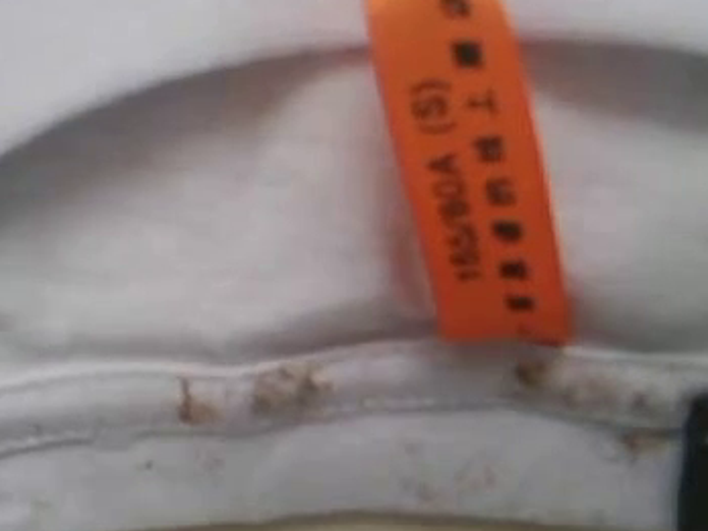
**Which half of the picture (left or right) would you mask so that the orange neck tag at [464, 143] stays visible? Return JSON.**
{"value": "left"}

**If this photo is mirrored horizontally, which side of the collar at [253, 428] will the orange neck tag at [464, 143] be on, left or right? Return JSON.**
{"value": "left"}

